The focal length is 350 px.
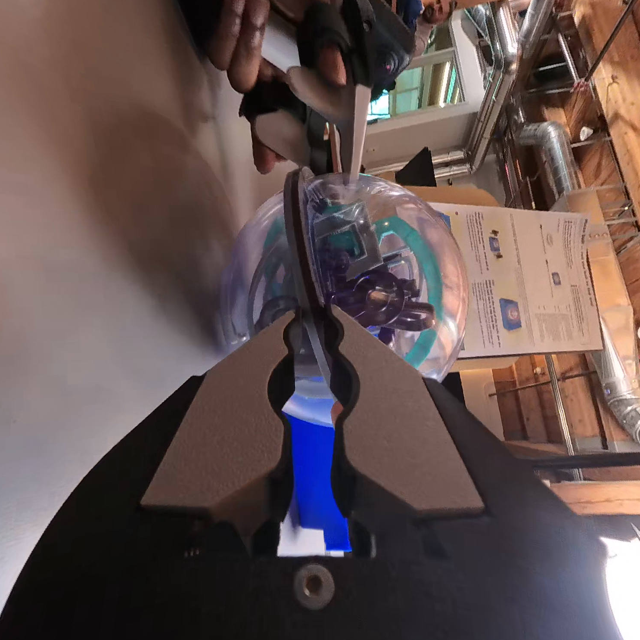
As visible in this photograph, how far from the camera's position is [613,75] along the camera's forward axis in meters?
3.30

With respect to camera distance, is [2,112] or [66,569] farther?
[2,112]

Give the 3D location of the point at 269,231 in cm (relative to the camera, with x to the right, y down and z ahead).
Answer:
(-2.6, -4.3, 17.6)

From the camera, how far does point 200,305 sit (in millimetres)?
205

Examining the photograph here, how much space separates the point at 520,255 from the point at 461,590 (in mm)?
746

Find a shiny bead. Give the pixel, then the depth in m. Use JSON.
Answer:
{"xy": [377, 297], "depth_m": 0.161}

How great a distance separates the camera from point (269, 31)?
230mm

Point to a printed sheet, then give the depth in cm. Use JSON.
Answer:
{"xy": [528, 278], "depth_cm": 67.4}

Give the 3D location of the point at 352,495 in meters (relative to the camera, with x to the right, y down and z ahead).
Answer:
(0.007, 0.037, 0.070)

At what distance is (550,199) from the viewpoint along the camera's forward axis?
13.994 ft

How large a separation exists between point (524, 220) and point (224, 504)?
79.5 cm

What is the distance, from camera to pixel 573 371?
4325mm

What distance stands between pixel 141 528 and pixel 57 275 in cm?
9.2

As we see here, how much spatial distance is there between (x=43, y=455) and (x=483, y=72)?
6452mm

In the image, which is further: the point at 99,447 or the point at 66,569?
the point at 99,447

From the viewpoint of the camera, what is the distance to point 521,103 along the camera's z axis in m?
4.25

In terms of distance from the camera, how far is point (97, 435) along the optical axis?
0.12 m

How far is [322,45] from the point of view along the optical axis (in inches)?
9.15

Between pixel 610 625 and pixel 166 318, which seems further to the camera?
pixel 166 318
